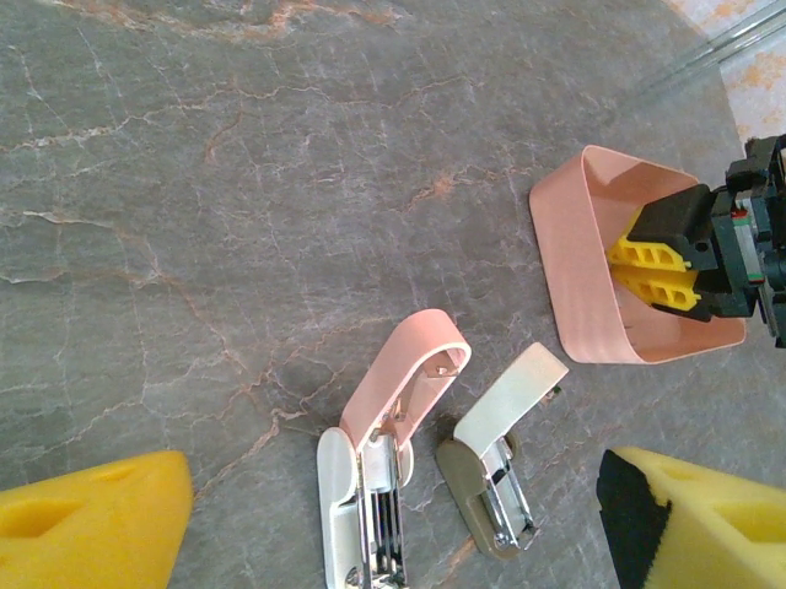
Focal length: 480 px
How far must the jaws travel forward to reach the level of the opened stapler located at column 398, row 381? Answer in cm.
5 centimeters
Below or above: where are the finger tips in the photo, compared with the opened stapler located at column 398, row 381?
below
